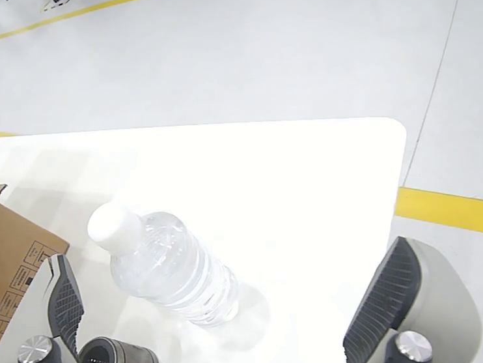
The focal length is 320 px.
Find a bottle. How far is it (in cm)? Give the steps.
Position in the image: (159, 261)
Endpoints: (148, 299), (182, 222)
Apparent size = √((182 - 148)² + (299 - 222)²) = 84 px
Real size ≈ 6.3 cm
Distance from the camera = focal length × real size / apparent size = 320 × 6.3 / 84 = 24.0 cm
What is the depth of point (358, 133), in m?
0.358
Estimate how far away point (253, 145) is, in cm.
41.6
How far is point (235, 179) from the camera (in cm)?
40.5
